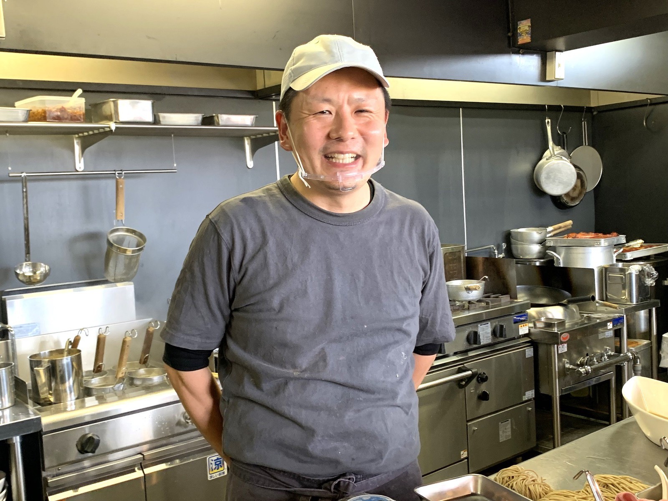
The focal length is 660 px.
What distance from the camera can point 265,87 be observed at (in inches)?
122

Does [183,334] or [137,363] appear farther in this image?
[137,363]

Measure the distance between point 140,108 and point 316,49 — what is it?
146 centimetres

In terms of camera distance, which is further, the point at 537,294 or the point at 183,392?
the point at 537,294

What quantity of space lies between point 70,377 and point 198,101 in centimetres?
137

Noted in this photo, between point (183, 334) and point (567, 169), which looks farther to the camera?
point (567, 169)

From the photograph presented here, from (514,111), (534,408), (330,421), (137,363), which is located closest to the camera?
(330,421)

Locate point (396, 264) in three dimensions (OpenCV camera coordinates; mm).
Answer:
(131, 29, 1374)

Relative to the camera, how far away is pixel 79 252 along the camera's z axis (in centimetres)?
274

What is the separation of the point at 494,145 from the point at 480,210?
0.46 m

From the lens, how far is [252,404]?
1270 mm

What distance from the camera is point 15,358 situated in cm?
242

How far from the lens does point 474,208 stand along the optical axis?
168 inches

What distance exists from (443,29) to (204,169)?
127cm

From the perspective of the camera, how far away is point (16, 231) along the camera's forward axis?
2.59 meters

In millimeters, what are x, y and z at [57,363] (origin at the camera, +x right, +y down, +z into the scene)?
(-936, 384, 2232)

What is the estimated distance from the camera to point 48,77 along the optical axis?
8.69 feet

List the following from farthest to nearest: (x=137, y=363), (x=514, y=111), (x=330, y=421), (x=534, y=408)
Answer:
(x=514, y=111) > (x=534, y=408) > (x=137, y=363) > (x=330, y=421)

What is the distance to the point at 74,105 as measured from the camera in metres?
2.45

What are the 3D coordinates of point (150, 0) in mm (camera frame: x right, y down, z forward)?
(-619, -843, 2223)

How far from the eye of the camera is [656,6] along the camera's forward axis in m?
2.77

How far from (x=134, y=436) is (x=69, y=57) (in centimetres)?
152

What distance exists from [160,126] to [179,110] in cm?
42
